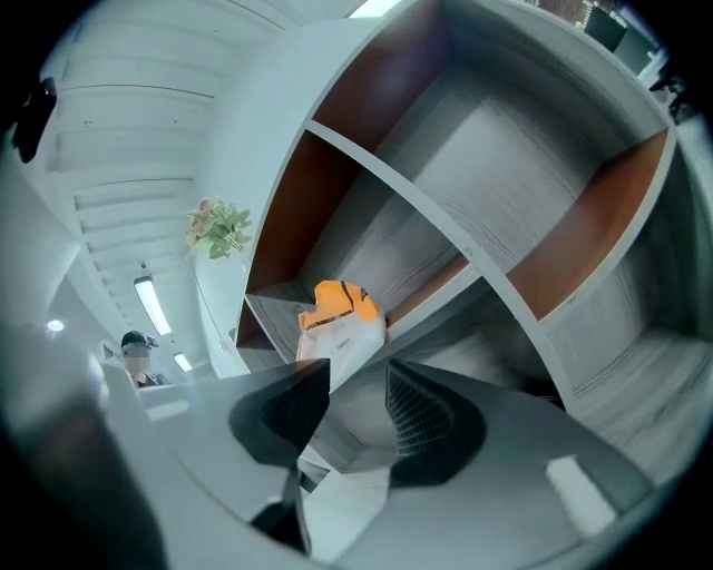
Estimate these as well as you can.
Along the viewing direction, how far away is the surface at (492, 363)?
Answer:
21.0 centimeters
At what distance from the camera does the surface at (383, 269) appear?
Answer:
28.0 centimeters
Compute the norm of the vector from the surface at (383, 269) to the surface at (332, 414).
Answer:
53.1 centimeters
For this image, determine the depth of the surface at (276, 225).
Answer:
23.4 centimeters
What's the 3D distance the surface at (492, 363) to the surface at (276, 225)?
Answer:
40.5 centimeters
64 centimeters: is the surface at (357, 249) farther than that from the camera? Reply YES or NO.
Answer:
NO
Give the 3D distance separating the surface at (357, 249) and the surface at (217, 237).
Answer:
36.9 centimeters
Range to the surface at (279, 199)?
Answer:
20.0 centimeters
